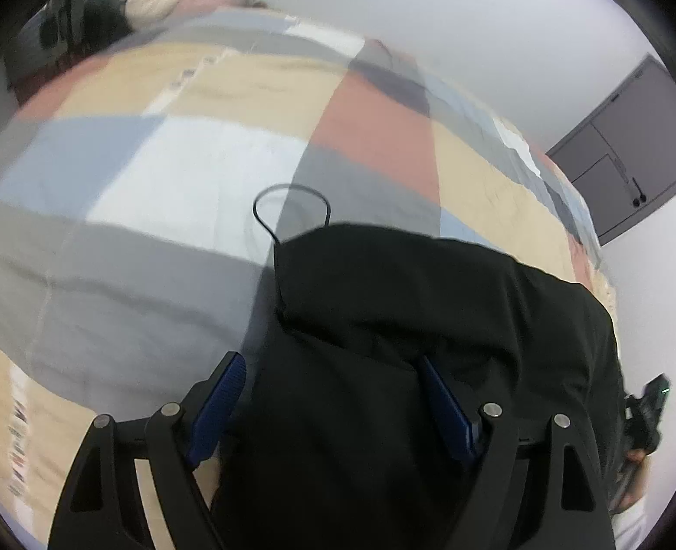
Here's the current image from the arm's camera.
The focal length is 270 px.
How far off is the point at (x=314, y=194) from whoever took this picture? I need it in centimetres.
22.2 centimetres from the camera.
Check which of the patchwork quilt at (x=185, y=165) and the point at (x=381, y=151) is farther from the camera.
The point at (x=381, y=151), I'd say.
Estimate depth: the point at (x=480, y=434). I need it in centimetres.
Approximately 6.1 centimetres.
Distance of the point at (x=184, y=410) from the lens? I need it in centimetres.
6.3 centimetres or so.
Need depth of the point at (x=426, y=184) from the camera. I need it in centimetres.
Roughly 28.5 centimetres from the viewpoint.
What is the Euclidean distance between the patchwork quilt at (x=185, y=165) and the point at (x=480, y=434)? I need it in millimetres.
About 251 millimetres apart.
